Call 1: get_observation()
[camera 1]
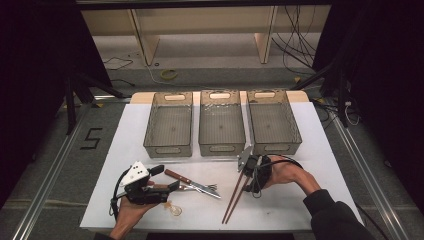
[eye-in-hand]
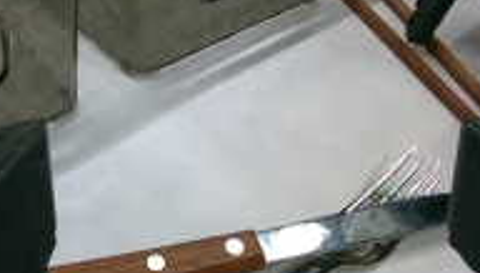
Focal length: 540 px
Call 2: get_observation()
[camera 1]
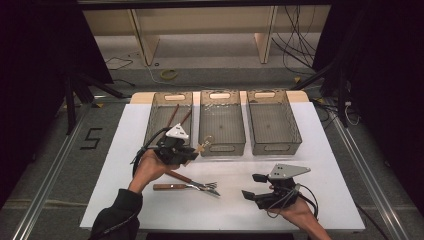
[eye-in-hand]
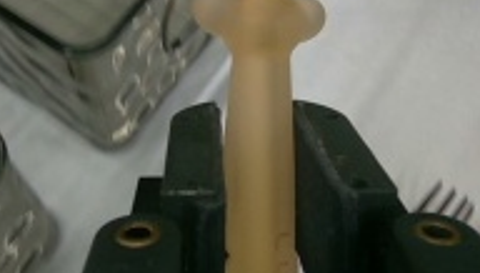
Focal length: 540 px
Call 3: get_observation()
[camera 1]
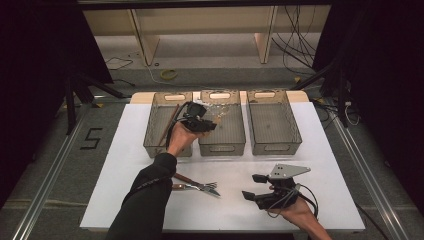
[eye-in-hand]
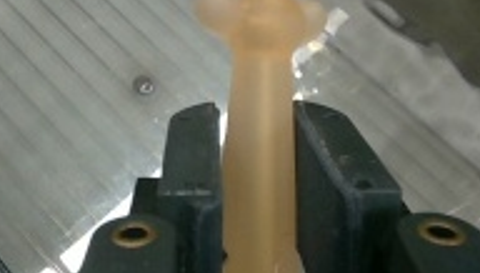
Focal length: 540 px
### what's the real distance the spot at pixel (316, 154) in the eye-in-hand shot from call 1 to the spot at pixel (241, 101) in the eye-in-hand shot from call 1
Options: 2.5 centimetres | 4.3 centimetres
4.3 centimetres

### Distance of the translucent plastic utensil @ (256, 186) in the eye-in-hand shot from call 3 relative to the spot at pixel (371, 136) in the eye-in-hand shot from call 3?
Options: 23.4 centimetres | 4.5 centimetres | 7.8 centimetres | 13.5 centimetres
13.5 centimetres

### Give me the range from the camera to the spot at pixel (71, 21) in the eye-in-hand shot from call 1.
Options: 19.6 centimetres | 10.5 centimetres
19.6 centimetres

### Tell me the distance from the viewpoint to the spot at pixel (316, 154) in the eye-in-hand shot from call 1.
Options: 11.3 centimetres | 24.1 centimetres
24.1 centimetres

